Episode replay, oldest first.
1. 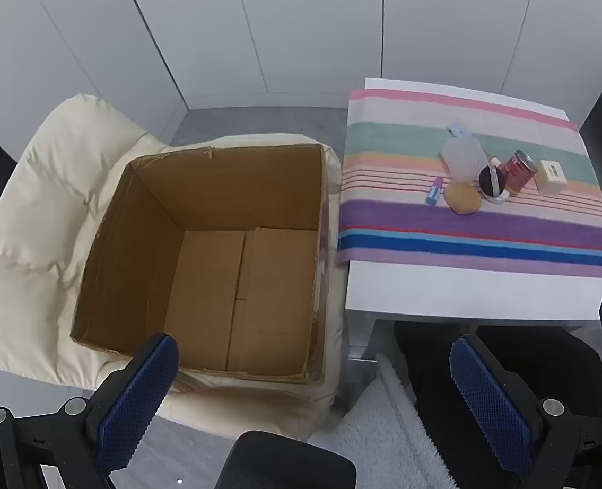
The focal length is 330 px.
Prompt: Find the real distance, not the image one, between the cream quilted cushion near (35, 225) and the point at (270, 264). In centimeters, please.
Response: Straight line: 41.6 cm.

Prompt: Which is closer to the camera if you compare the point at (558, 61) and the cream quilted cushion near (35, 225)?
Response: The cream quilted cushion near (35, 225), I think.

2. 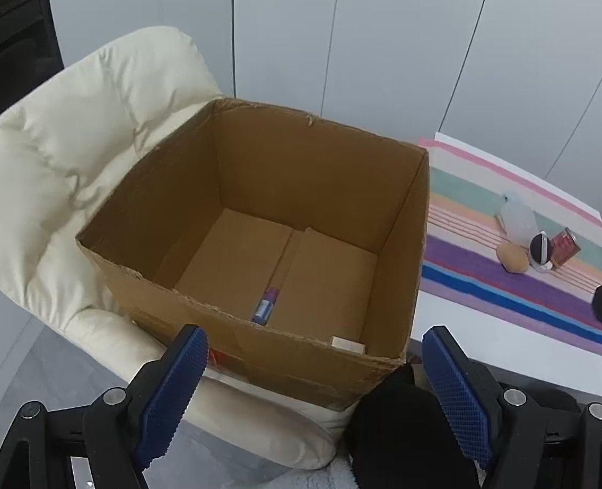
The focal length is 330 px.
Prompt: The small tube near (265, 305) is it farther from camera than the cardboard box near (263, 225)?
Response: no

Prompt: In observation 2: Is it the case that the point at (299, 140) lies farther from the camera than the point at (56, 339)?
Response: no

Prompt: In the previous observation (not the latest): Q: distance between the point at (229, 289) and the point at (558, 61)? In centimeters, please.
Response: Approximately 124.6 cm.

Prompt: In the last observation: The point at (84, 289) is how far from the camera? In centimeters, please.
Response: 33.5 cm from the camera.

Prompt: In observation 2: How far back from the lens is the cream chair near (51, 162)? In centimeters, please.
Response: Its depth is about 33.0 cm.

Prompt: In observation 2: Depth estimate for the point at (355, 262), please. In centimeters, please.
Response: Its depth is about 50.8 cm.

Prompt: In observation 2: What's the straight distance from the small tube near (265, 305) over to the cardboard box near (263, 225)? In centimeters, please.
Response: About 14.9 cm.

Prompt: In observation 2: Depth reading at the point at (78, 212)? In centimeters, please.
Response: I'd estimate 38.7 cm.

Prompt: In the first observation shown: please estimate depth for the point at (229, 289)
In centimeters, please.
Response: Close to 54.1 cm.

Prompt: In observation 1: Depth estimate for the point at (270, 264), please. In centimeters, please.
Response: Approximately 55.0 cm.

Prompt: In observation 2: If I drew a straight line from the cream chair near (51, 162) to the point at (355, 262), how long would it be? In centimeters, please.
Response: Around 47.6 cm, point to point.

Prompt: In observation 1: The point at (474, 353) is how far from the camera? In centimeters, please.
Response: Maybe 9.1 cm.

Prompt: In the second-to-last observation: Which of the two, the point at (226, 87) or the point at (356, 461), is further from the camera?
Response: My answer is the point at (226, 87).

